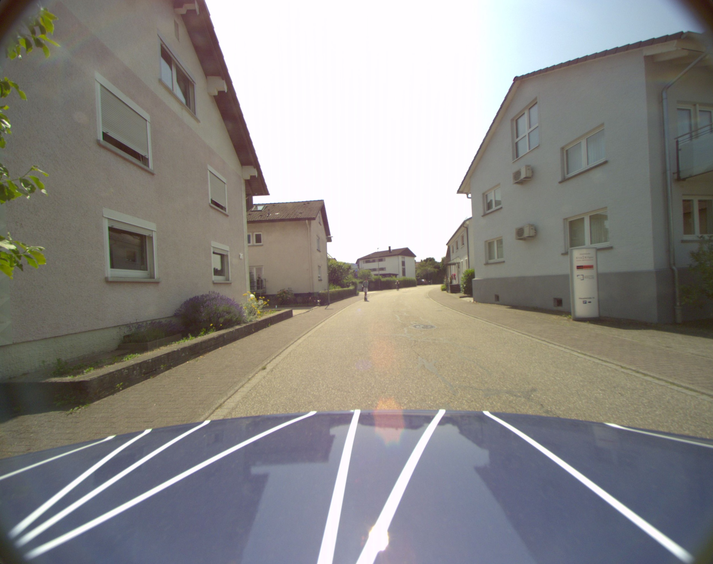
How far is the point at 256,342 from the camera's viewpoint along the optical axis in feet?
23.3

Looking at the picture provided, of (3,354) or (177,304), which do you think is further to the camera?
(177,304)

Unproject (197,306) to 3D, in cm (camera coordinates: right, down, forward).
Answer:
(-428, 58, 667)

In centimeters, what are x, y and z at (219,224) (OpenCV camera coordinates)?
(-508, -223, 923)

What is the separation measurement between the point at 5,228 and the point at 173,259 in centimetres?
328

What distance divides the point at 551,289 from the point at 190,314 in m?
12.7

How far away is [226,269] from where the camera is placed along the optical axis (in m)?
9.72

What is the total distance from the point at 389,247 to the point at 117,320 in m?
75.4

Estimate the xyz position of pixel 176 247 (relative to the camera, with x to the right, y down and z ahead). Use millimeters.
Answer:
(-5003, -1009, 6908)

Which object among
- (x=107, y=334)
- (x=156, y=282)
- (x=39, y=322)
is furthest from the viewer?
(x=156, y=282)

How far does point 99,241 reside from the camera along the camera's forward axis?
479cm

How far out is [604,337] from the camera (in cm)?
667

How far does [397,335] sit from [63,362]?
737cm

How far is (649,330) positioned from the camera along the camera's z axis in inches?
275

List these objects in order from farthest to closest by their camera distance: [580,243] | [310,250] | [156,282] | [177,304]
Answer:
[310,250] → [580,243] → [177,304] → [156,282]

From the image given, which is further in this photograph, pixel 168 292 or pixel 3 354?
pixel 168 292

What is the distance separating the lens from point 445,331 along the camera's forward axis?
8.38 meters

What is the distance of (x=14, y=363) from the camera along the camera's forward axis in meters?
3.53

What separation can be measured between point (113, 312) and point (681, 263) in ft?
46.9

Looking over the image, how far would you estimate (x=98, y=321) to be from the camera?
4.70m

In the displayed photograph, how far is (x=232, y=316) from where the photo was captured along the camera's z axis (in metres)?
7.00

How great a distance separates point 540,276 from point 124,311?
1376cm

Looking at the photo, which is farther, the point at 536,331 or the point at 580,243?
the point at 580,243
